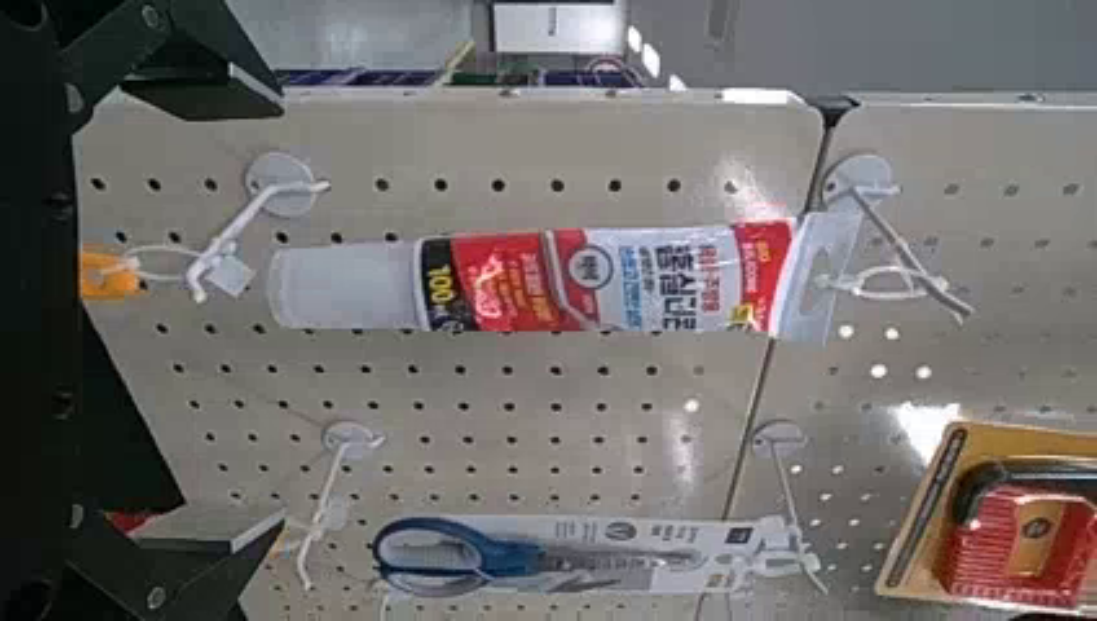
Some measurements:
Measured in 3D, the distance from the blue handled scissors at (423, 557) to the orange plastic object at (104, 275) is 19.6 centimeters.
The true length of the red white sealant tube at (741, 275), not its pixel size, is 18.9 centimeters.
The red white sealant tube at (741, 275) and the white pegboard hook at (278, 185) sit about 21.1 centimeters from each other.
